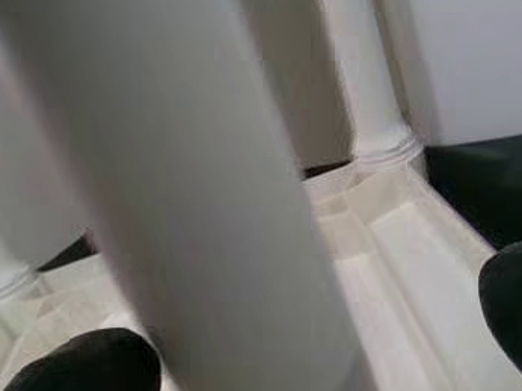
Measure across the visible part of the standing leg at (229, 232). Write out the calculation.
Actual size ≈ 2.9 cm
Endpoints: (120, 289), (305, 194)
Size in the image = sqrt((305 - 120)^2 + (289 - 194)^2) = 208 px
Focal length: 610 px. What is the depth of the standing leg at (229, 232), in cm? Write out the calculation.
Distance from the camera = focal length * actual size / size in the image = 610 * 2.9 / 208 = 8.5 cm
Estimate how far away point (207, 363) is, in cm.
8.7
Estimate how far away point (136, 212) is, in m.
0.076
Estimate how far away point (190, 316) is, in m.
0.083
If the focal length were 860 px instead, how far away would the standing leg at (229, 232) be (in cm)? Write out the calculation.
Distance from the camera = focal length * actual size / size in the image = 860 * 2.9 / 208 = 12.0 cm
